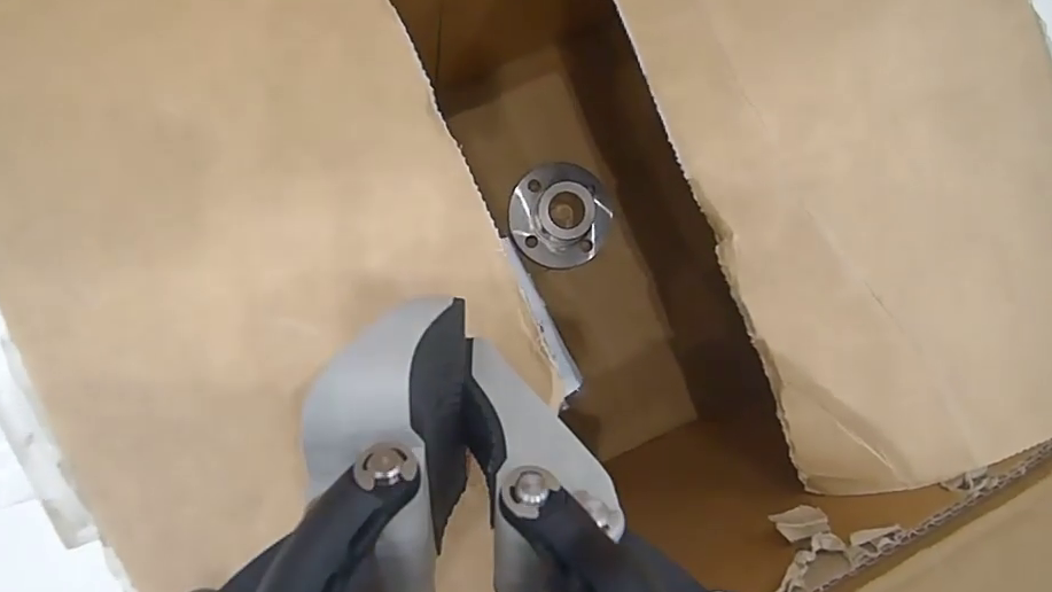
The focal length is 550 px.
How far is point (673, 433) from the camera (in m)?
0.306
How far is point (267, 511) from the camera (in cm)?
13.1
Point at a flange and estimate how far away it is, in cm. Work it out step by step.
Pixel: (558, 215)
Endpoints: (560, 163), (560, 270)
Apparent size = 270 - 163 = 107 px
Real size ≈ 5.7 cm
Depth = focal length × real size / apparent size = 550 × 5.7 / 107 = 29.3 cm
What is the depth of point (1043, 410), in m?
0.155
